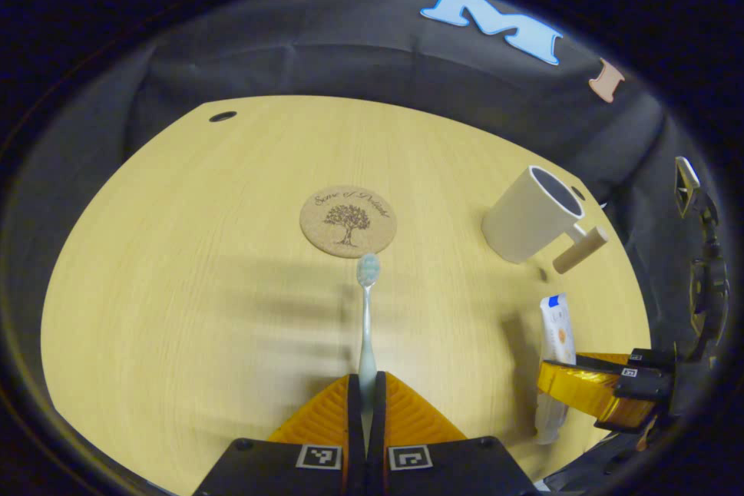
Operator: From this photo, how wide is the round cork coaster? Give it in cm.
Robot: roughly 10.1 cm
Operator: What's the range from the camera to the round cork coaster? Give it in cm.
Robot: roughly 24.7 cm
